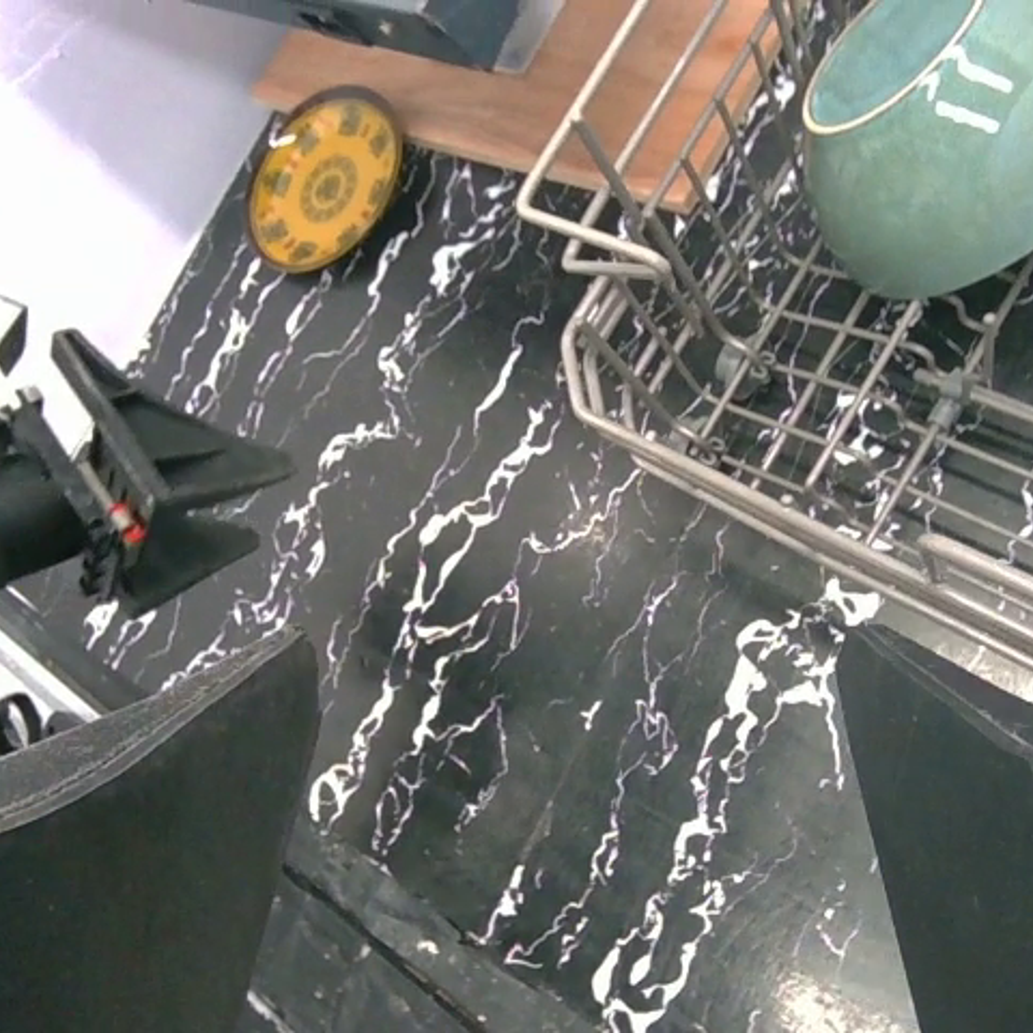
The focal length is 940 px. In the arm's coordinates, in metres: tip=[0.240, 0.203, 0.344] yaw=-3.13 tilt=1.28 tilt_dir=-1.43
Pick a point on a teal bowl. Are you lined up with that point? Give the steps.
Teal bowl: pixel (982, 97)
Spot straight below the gripper: (873, 807)
Offset right in the image ≈ 0.093 m
Offset up in the image ≈ 0.243 m
Image right, in the arm's axes = (cos(yaw), sin(yaw)) = (cos(-3.13), sin(-3.13)) = (-1.000, -0.012)
Image up, in the arm's axes = (-sin(yaw), cos(yaw)) = (0.012, -1.000)
Move = offset right × image right + offset up × image up = 0.093 × (-1.000, -0.012) + 0.243 × (0.012, -1.000) = (-0.090, -0.244) m
Goal = tip + move = (0.240, 0.203) + (-0.090, -0.244) = (0.150, -0.041) m
Distance to move = √((-0.090)² + (-0.244)²) = 0.260 m
Lined up (within 0.02 m)? 0.260 ≥ 0.02, so no
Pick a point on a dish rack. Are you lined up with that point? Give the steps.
Dish rack: pixel (842, 386)
Spot straight below the gripper: (873, 807)
Offset right in the image ≈ 0.016 m (as if seen from straight overhead; perspective puts the point's pixel left of the landing spot)
Offset up in the image ≈ 0.192 m
Image right, in the arm's axes = (cos(yaw), sin(yaw)) = (cos(-3.13), sin(-3.13)) = (-1.000, -0.012)
Image up, in the arm's axes = (-sin(yaw), cos(yaw)) = (0.012, -1.000)
Move = offset right × image right + offset up × image up = 0.016 × (-1.000, -0.012) + 0.192 × (0.012, -1.000) = (-0.014, -0.192) m
Goal = tip + move = (0.240, 0.203) + (-0.014, -0.192) = (0.226, 0.011) m
Distance to move = √((-0.014)² + (-0.192)²) = 0.193 m
Lined up (within 0.02 m)? 0.193 ≥ 0.02, so no
